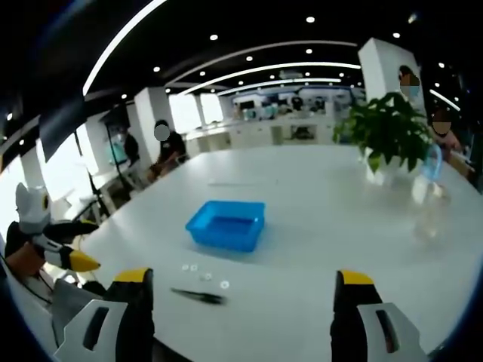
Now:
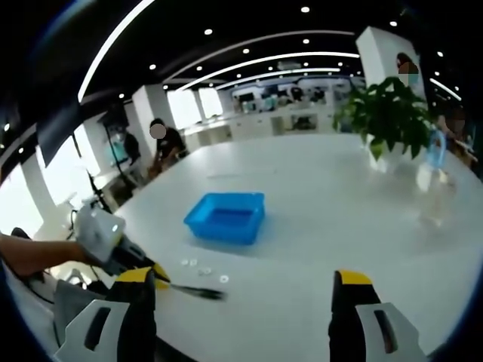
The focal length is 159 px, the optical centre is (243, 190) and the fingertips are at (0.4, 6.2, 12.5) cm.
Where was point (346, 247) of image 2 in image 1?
[343, 255]
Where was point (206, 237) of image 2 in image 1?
[207, 243]
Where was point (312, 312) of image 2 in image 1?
[312, 317]
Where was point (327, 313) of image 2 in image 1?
[329, 313]
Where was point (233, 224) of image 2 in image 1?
[234, 232]
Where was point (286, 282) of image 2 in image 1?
[286, 288]
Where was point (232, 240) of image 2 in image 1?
[232, 248]
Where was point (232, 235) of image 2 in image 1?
[233, 243]
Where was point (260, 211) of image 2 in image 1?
[261, 220]
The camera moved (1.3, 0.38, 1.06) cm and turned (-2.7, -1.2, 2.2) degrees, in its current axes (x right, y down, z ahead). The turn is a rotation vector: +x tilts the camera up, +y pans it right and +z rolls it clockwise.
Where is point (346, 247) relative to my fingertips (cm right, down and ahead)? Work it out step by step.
In image 1: (343, 255)
Lens distortion: too large to triangulate
Depth ≈ 24.5 cm
Right of the camera ≈ 19.7 cm
Down from the camera ≈ 10.9 cm
From the fingertips = (right, down, depth) - fingertips = (19.7, 10.9, 24.5) - (0.4, 6.2, 12.5) = (19.3, 4.7, 12.0) cm
If I closed now, would that point be between the fingertips? no
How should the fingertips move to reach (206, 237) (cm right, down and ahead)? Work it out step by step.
In image 1: (207, 243)
Lens distortion: small
Corrected for the turn = (207, 243) rotated by (2.7, 1.2, -2.2) degrees = (213, 236)
Disparity in x = 213 - 206 = 7 px, too small to triangulate
Depth ≈ 35.7 cm
Right of the camera ≈ -8.8 cm
Down from the camera ≈ 10.9 cm
From the fingertips = (right, down, depth) - fingertips = (-8.8, 10.9, 35.7) - (0.4, 6.2, 12.5) = (-9.2, 4.7, 23.2) cm
If I closed now, would that point be between the fingertips? no
